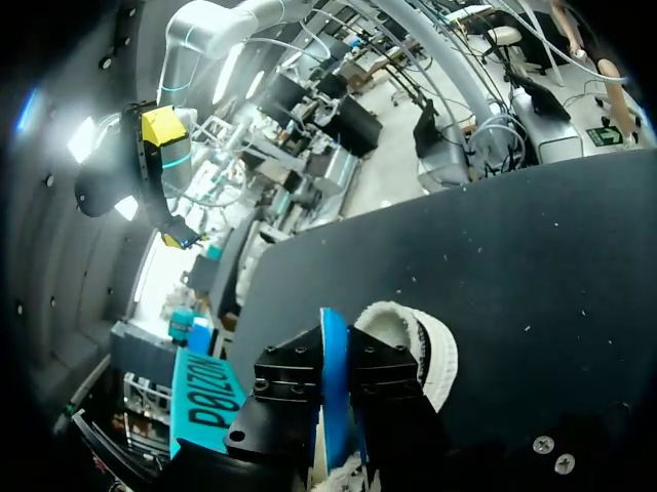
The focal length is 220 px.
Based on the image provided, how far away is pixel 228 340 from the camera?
111.3 centimetres

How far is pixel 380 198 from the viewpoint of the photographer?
1.562 m

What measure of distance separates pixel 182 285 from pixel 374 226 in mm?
5259

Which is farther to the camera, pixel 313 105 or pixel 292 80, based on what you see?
pixel 313 105

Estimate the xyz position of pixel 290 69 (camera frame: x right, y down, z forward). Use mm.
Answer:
(-1045, -4276, 3637)

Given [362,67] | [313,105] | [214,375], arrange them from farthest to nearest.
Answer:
[362,67]
[313,105]
[214,375]

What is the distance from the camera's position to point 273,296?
0.430 meters

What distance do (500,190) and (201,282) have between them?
89.25 inches

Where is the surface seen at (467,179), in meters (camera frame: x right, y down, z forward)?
(0.569, -0.310, 0.768)

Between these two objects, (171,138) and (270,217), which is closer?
(171,138)

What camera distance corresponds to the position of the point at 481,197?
159 mm

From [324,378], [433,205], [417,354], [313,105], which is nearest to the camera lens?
[324,378]

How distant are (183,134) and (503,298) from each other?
24.0 cm

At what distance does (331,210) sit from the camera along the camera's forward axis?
6.313 ft

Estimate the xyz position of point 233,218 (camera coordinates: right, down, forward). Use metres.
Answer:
(-2.079, -0.686, 4.088)

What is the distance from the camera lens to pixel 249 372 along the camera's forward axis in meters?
0.377

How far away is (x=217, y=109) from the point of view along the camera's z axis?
3640 millimetres

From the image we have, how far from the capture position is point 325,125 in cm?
178.5

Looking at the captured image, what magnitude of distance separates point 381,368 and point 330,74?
422.4 cm

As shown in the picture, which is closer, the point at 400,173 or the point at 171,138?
the point at 171,138

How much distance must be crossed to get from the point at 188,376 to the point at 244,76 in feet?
19.098

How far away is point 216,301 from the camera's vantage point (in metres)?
1.198

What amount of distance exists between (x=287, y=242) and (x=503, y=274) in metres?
0.446
